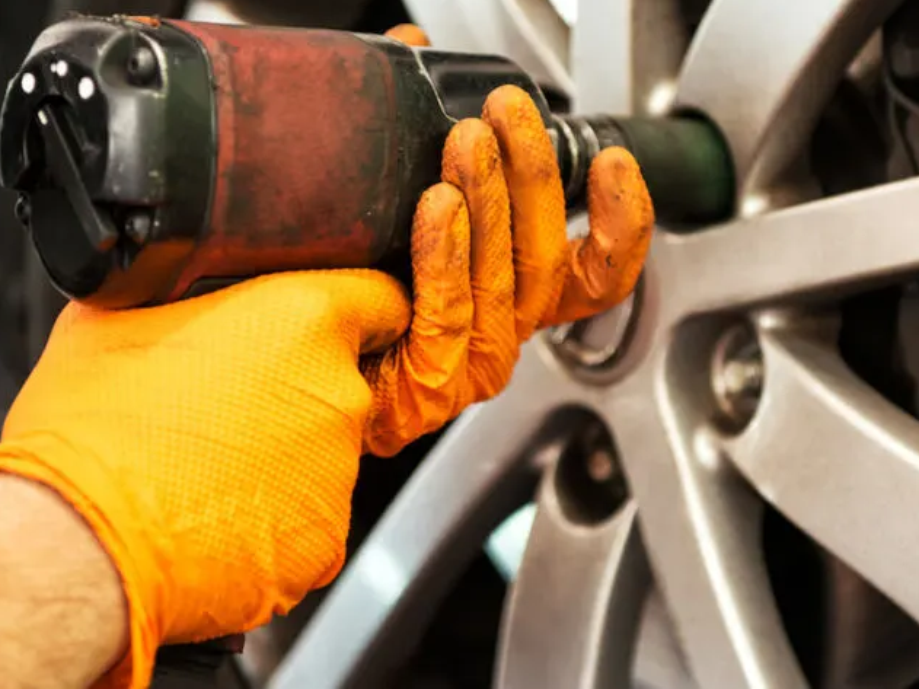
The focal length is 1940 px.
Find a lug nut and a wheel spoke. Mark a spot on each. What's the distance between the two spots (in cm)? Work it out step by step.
Lug nut: pixel (737, 375), depth ~ 59.0 cm
Wheel spoke: pixel (897, 230), depth ~ 53.2 cm
Offset in the image plane ~ 5.5 cm
Depth offset = 59.0 - 53.2 = 5.8 cm
Total distance = sqrt(offset in the image plane**2 + depth offset**2) = sqrt(5.5**2 + 5.8**2) = 8.0 cm
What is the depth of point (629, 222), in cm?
52.4
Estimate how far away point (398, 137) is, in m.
0.489
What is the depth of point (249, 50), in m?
0.473
